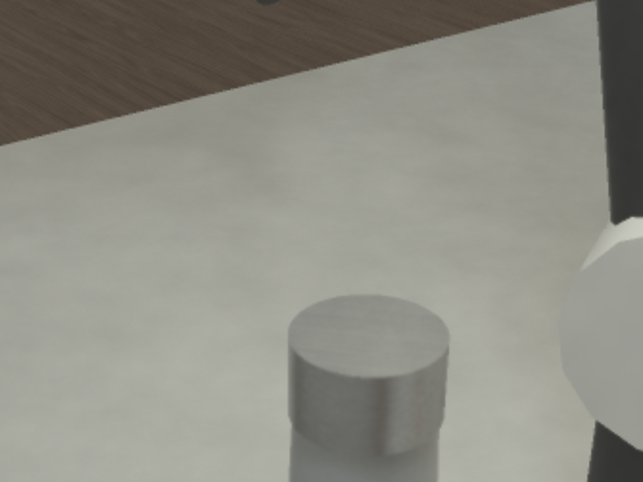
farther from lens, point <95, 346> or point <338, 413>: point <95, 346>
range to point <356, 415>: 22.7cm
real distance point <356, 415> to point <375, 64>: 109.0cm
depth reading for point <375, 64>: 129.7cm
closer to camera (point <642, 454> vs point <400, 421>): point <400, 421>
